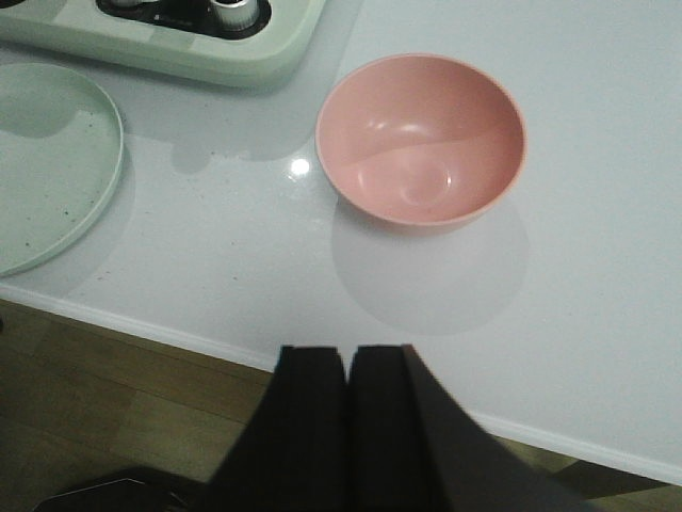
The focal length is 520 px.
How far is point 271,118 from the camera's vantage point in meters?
0.416

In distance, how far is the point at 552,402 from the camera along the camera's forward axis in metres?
0.317

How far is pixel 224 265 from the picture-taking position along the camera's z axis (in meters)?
0.362

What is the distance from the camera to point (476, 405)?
0.317 meters

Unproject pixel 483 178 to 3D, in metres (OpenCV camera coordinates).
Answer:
(0.097, -0.043, 0.350)

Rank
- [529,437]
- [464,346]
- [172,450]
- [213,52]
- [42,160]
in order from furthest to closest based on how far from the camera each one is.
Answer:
1. [172,450]
2. [42,160]
3. [213,52]
4. [464,346]
5. [529,437]

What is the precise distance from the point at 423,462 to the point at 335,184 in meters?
0.252

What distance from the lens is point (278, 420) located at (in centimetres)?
8.5

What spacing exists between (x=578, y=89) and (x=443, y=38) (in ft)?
0.381

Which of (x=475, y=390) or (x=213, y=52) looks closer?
(x=475, y=390)

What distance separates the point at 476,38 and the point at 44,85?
35.6 cm

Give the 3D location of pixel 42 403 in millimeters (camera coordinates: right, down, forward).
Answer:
(-618, 334, 1107)

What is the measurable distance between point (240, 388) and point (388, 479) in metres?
1.087

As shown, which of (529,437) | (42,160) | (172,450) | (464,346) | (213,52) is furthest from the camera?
(172,450)

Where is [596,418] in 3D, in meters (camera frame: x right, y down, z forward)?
(0.152, 0.103, 0.312)

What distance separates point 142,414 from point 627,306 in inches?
39.46

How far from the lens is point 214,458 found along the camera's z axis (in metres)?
1.049

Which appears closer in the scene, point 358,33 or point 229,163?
point 229,163

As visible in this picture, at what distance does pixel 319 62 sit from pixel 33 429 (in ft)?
3.391

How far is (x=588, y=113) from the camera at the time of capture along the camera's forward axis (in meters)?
0.408

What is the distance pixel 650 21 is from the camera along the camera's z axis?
1.473 ft

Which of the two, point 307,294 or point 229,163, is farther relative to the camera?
point 229,163

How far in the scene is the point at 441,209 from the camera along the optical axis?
36.2cm
